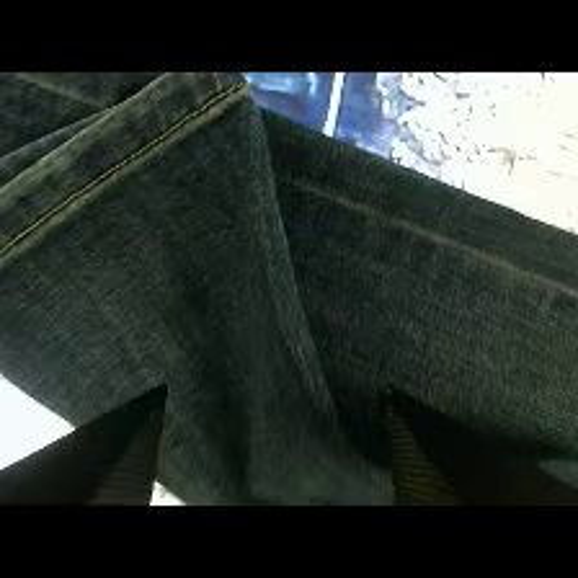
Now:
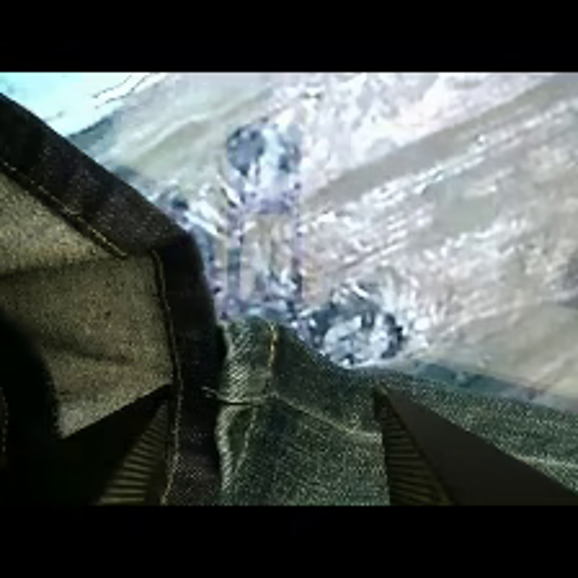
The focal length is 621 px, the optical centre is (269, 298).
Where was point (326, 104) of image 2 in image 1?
out of view
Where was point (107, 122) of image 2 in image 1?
out of view
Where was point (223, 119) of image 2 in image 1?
out of view
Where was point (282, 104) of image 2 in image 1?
out of view
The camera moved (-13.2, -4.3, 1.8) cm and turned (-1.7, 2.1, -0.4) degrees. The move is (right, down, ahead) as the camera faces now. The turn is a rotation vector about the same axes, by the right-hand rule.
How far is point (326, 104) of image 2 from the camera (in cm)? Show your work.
In image 1: out of view, so can't triangulate
Estimated depth ≈ 18.7 cm
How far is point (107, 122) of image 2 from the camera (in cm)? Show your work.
In image 1: out of view, so can't triangulate
Estimated depth ≈ 18.7 cm
